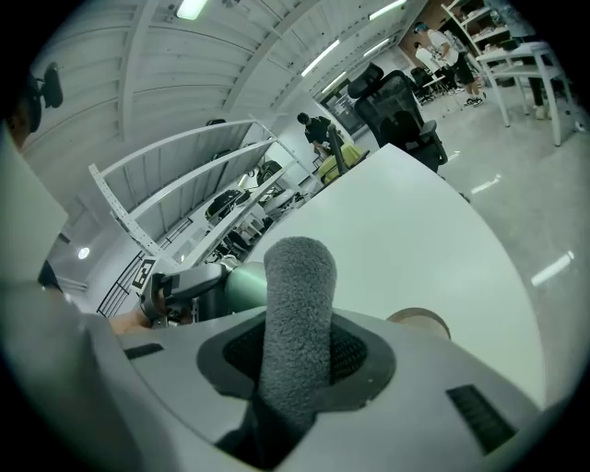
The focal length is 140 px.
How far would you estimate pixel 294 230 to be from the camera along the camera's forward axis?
48.3cm

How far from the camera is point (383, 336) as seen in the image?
61mm

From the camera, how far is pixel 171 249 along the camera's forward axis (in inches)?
193.62

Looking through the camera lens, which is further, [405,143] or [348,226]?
[405,143]

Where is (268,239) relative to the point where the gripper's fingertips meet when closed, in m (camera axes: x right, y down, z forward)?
(-0.139, -0.040, 0.593)

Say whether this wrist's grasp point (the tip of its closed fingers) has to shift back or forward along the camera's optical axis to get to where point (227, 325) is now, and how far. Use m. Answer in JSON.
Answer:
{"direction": "back", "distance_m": 0.042}

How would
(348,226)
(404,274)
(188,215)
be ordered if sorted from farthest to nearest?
(188,215), (348,226), (404,274)

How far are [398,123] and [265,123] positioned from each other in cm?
475.8

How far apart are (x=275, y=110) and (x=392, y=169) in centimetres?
519.0

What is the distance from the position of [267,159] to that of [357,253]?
93.47 inches

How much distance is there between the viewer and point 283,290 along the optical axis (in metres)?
0.07

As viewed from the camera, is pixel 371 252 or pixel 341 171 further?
pixel 341 171

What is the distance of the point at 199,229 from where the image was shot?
5.86 m

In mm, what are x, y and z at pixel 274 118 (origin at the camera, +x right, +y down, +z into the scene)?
(-814, -4183, 4019)

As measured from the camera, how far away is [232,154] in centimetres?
110.9

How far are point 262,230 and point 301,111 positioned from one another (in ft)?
15.34

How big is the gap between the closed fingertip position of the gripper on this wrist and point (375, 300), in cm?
8.5

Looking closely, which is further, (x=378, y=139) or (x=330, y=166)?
(x=330, y=166)

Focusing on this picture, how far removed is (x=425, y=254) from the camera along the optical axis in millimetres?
106

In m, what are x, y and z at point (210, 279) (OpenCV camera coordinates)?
(-0.092, 0.046, 0.131)

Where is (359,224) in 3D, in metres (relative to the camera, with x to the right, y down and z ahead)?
(0.106, -0.021, 0.224)

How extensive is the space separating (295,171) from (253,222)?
2.85 m

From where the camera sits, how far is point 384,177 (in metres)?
0.26

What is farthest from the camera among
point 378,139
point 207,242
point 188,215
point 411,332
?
point 188,215

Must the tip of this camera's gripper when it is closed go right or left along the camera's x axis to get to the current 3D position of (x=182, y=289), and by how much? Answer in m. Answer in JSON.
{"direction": "left", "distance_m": 0.123}

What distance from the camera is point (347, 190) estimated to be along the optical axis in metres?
0.37

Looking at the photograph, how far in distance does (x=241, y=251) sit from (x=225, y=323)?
4.94 meters
